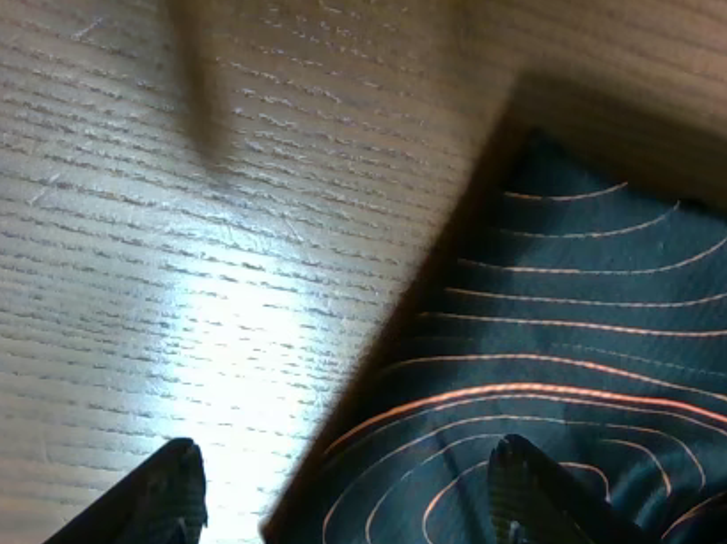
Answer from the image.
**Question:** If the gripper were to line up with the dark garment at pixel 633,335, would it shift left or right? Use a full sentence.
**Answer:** The lateral correction needed for the dark garment at pixel 633,335 is to the right.

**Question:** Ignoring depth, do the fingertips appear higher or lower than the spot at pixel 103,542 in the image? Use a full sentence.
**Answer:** In the image, the fingertips appear higher than the spot at pixel 103,542.

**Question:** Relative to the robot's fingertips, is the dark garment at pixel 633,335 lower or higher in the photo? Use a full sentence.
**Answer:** The dark garment at pixel 633,335 is higher in the photo.

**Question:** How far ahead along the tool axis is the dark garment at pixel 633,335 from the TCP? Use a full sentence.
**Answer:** The fingertips would draw even with the dark garment at pixel 633,335 after a forward move of 6.1 cm.

